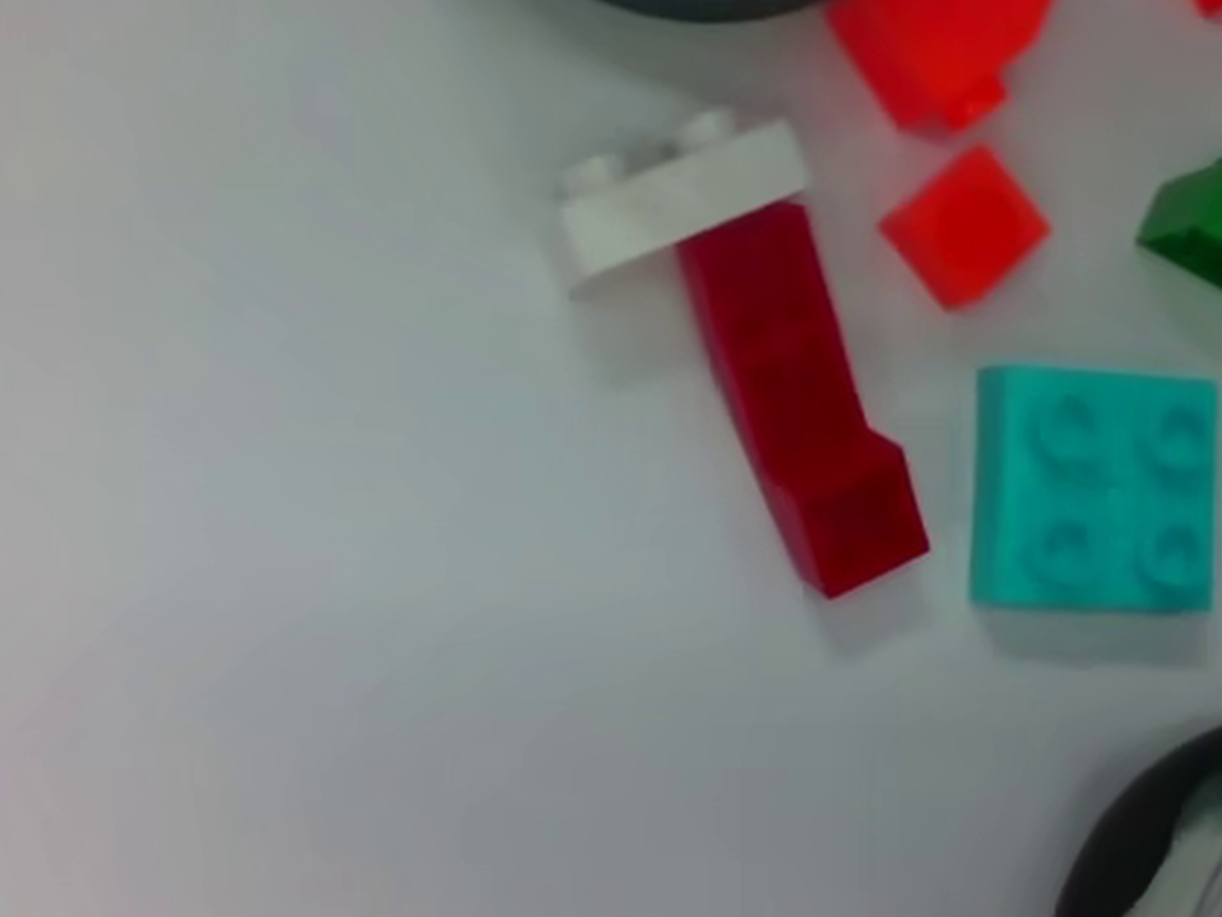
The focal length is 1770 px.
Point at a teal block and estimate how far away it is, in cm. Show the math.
Pixel: (1097, 487)
Edges: (1090, 614), (1099, 371)
Span in the image = sqrt((1099 - 1090)^2 + (614 - 371)^2) = 243 px
Actual span: about 3.3 cm
Distance = focal length * actual span / span in the image = 1770 * 3.3 / 243 = 24.0 cm
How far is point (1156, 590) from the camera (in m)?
0.241
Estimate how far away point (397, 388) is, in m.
0.224
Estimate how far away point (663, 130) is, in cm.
23.6
